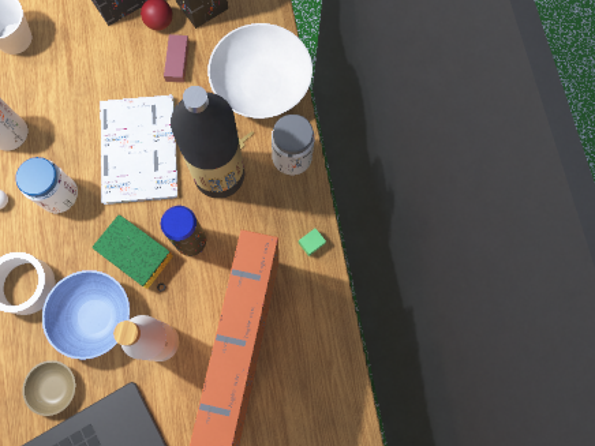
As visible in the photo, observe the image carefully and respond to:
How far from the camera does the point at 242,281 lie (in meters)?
0.824

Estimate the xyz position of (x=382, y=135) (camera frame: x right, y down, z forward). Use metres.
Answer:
(0.146, -0.150, 1.076)

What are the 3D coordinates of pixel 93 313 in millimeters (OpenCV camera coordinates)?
(-329, 145, 1002)

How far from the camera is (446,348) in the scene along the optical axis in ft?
3.007

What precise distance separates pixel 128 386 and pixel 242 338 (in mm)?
271

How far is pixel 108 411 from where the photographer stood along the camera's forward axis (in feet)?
3.150

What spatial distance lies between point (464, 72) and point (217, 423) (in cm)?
50.6

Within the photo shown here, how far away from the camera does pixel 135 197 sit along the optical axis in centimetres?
103.9

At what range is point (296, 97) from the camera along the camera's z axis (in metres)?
1.071

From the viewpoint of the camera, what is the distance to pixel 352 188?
1490 mm

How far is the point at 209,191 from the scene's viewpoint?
1019 mm

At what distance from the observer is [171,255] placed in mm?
1016

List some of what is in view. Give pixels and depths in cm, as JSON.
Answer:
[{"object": "jar", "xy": [47, 184], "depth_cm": 94.3}, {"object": "bowl", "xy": [85, 314], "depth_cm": 100.1}, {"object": "can", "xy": [183, 231], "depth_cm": 90.4}]
